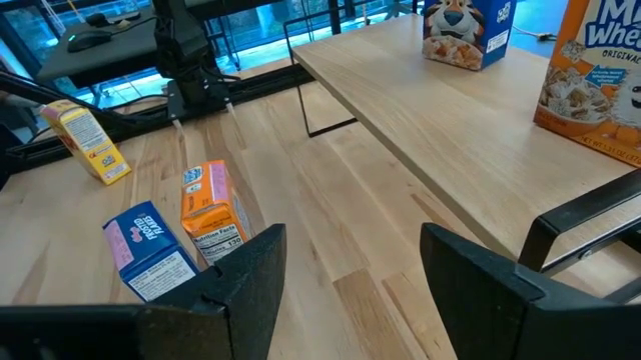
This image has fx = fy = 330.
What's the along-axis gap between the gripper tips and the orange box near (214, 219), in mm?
137

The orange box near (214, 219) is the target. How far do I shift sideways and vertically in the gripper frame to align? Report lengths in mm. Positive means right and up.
-101, -66

